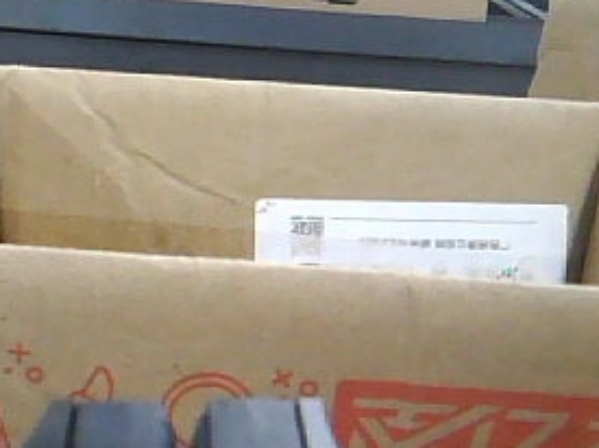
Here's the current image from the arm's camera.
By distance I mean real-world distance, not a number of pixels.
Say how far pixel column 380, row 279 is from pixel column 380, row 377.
19 millimetres.
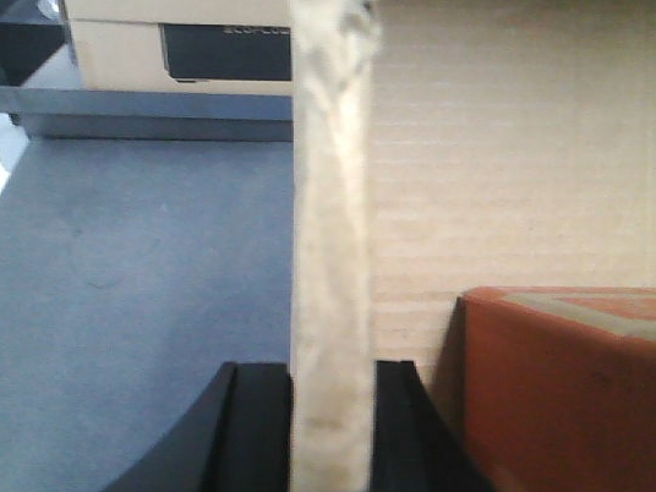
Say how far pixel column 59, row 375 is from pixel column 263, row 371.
534 millimetres.
